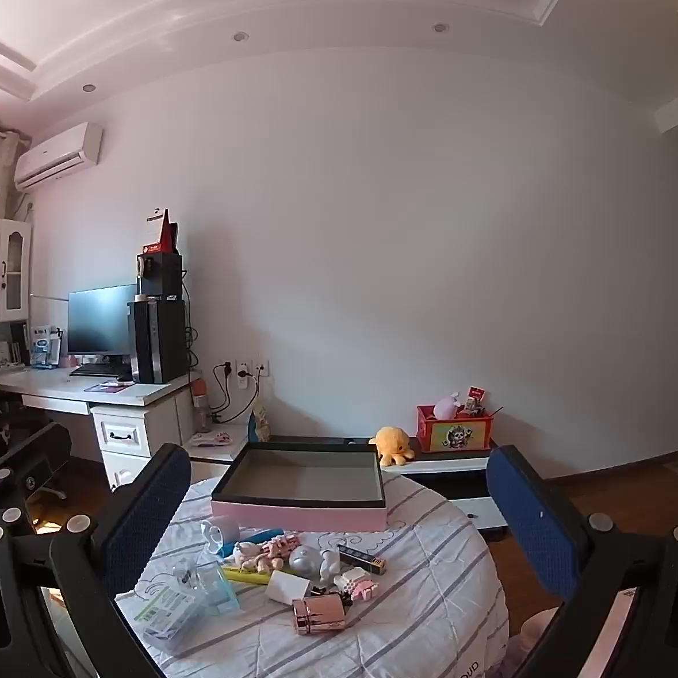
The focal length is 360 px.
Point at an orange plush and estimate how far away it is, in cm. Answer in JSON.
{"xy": [392, 443], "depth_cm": 139.2}
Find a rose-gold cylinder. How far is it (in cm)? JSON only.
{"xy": [321, 612], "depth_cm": 29.3}
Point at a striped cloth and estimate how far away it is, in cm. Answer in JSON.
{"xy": [433, 629], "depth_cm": 28.4}
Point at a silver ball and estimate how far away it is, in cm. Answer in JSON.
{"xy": [306, 557], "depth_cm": 38.4}
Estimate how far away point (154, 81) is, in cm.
154.8
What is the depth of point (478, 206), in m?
1.549
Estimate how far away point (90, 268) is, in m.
1.689
